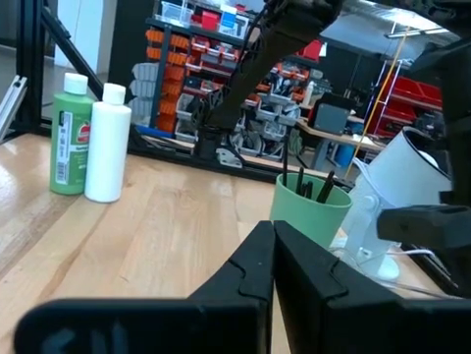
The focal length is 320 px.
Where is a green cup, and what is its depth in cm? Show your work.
Location: (315, 217)
Edge pixels: (276, 188), (341, 222)
Apparent size = sqrt((341 - 276)**2 + (222 - 188)**2) = 73 px
True size ~ 7.7 cm
Depth = focal length * true size / apparent size = 320 * 7.7 / 73 = 33.8 cm
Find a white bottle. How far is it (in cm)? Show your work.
Location: (111, 121)
Edge pixels: (103, 202), (113, 84)
Apparent size = sqrt((113 - 103)**2 + (202 - 84)**2) = 118 px
True size ~ 16.2 cm
Depth = focal length * true size / apparent size = 320 * 16.2 / 118 = 43.9 cm
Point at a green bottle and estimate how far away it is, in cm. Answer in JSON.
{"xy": [72, 103], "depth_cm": 39.2}
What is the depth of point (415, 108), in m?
4.118
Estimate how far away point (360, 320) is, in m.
0.044
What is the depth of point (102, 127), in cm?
41.5
